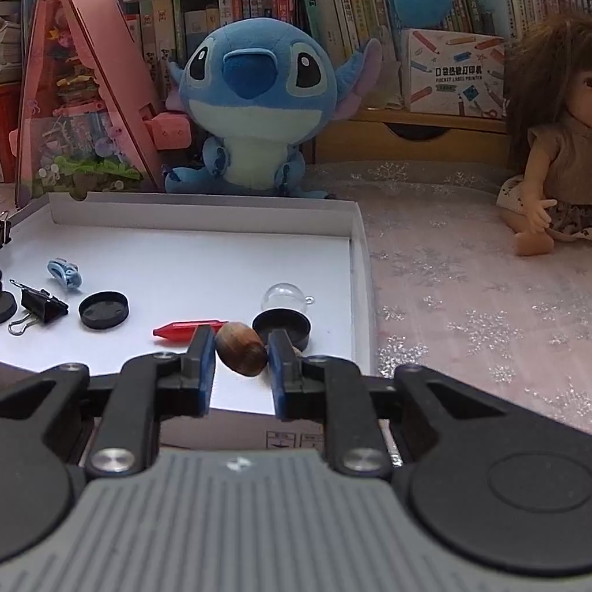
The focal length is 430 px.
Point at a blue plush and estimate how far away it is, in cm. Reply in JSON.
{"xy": [260, 86], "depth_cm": 34.8}
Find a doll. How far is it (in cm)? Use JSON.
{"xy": [580, 109], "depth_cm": 29.9}
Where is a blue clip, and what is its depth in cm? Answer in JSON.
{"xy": [61, 270], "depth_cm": 29.8}
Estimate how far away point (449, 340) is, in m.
0.238
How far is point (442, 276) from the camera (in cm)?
29.9
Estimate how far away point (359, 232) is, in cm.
30.9
